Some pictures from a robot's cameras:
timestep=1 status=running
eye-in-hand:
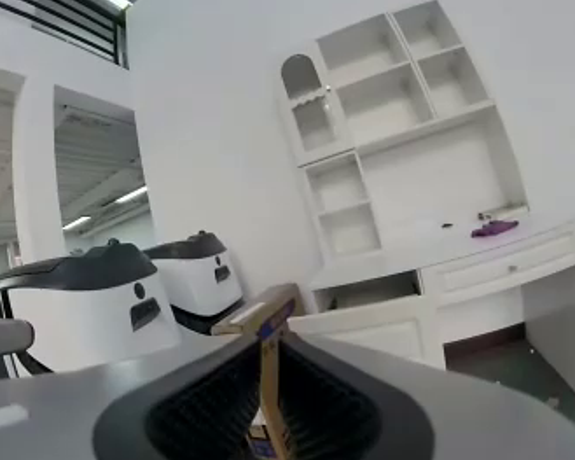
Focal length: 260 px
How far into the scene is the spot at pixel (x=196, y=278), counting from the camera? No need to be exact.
approx. 1.2 m
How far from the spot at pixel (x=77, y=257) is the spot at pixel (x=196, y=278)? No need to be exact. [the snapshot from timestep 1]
approx. 0.6 m
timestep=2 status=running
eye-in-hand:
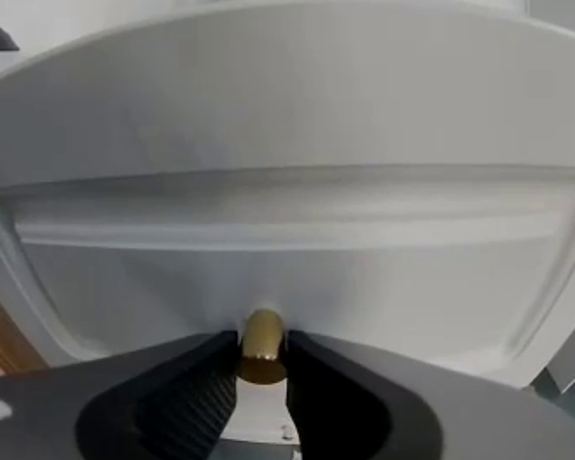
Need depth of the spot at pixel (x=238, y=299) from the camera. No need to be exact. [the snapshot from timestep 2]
approx. 0.1 m
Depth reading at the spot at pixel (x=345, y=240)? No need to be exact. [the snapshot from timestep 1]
approx. 1.5 m
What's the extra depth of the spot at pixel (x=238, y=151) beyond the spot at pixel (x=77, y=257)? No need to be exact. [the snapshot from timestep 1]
approx. 1.0 m
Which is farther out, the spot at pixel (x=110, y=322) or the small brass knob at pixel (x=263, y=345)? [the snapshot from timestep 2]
the spot at pixel (x=110, y=322)
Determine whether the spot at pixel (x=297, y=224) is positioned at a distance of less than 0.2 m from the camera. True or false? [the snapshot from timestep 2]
true
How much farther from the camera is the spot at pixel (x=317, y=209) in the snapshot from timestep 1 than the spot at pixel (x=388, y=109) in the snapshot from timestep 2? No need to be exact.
1.2 m
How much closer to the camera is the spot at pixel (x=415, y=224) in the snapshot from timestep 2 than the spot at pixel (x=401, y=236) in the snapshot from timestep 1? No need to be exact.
1.3 m
